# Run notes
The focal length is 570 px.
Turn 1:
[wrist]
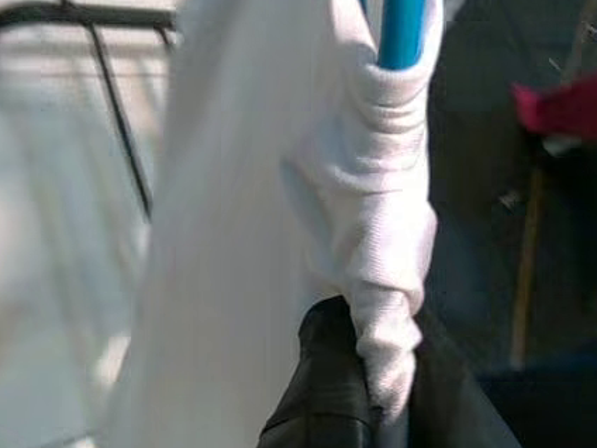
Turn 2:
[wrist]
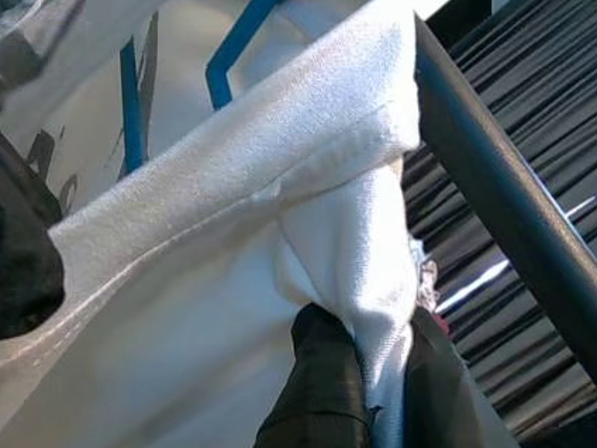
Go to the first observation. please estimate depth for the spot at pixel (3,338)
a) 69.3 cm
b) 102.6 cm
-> a
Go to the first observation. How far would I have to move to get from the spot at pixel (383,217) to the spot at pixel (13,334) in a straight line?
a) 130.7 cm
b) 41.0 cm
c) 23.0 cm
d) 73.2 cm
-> d
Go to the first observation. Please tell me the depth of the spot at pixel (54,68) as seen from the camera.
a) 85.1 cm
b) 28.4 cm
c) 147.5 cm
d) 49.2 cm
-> a
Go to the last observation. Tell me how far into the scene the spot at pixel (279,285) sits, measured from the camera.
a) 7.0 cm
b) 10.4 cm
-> b
